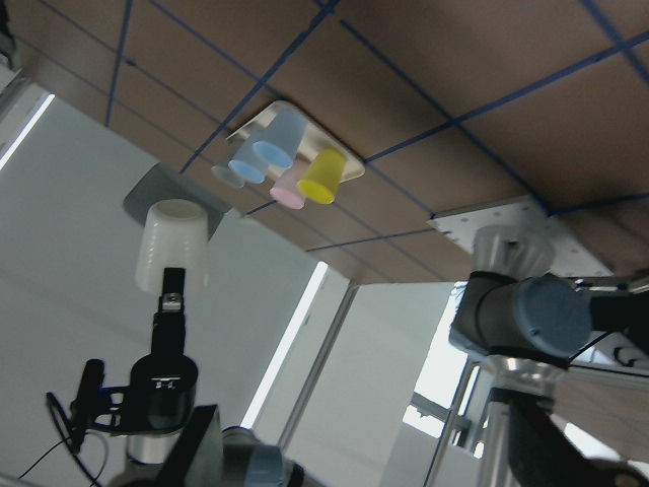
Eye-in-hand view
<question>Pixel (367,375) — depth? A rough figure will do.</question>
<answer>113 inches</answer>
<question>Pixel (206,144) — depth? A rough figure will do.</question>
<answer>45 inches</answer>
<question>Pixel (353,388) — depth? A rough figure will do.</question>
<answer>111 inches</answer>
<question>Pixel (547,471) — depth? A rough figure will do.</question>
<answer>5 inches</answer>
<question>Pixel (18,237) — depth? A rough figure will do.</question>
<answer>88 inches</answer>
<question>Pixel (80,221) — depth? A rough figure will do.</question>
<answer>93 inches</answer>
